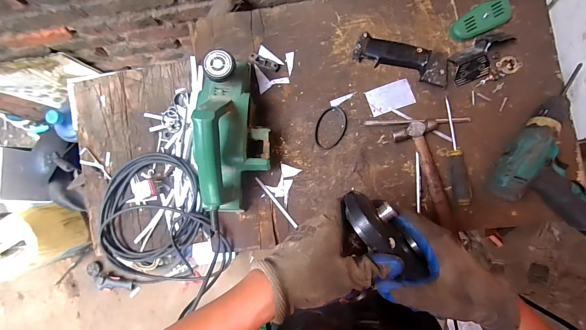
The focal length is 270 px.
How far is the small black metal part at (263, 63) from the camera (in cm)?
54.3
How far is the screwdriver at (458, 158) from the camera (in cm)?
48.5
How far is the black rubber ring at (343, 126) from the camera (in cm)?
51.8
